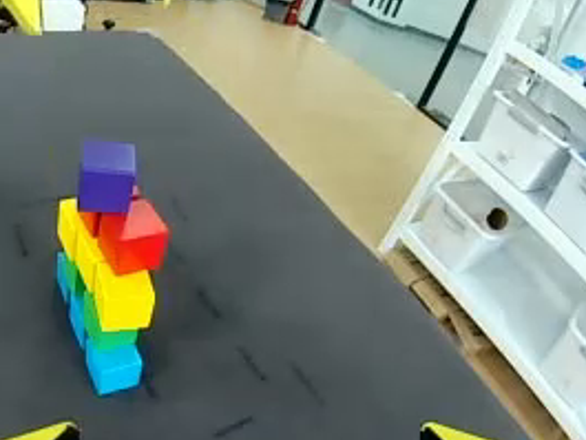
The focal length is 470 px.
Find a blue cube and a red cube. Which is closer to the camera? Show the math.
Blue cube: at (116, 370), depth ≈ 29.0 cm
Red cube: at (135, 237), depth ≈ 25.1 cm
Depths: 25.1 < 29.0
Closer to the camera: red cube
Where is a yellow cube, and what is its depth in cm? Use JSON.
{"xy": [122, 295], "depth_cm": 26.3}
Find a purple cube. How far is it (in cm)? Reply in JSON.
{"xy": [107, 162], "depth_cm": 23.9}
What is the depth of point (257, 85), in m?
2.649
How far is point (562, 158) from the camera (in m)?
1.255
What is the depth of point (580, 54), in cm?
135.4
